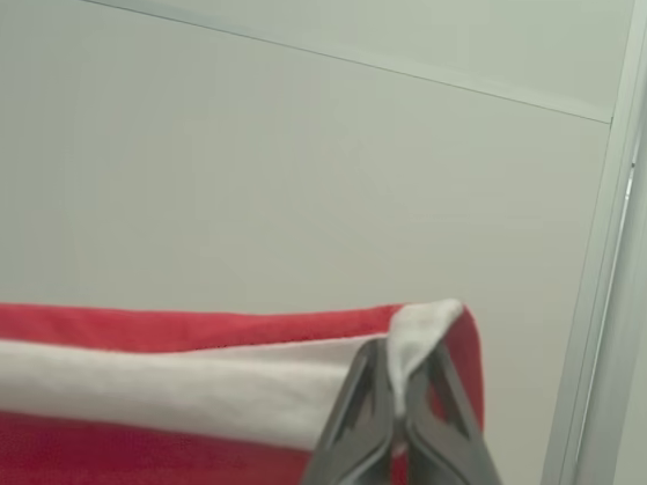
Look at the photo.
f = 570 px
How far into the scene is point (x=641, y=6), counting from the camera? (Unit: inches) 21.3 in
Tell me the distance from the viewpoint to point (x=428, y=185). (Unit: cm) 51.1 cm
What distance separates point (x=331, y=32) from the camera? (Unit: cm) 55.8 cm
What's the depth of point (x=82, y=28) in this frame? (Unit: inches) 22.1 in
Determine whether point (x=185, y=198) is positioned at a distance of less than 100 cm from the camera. Yes
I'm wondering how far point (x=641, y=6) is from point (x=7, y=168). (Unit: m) 0.607 m
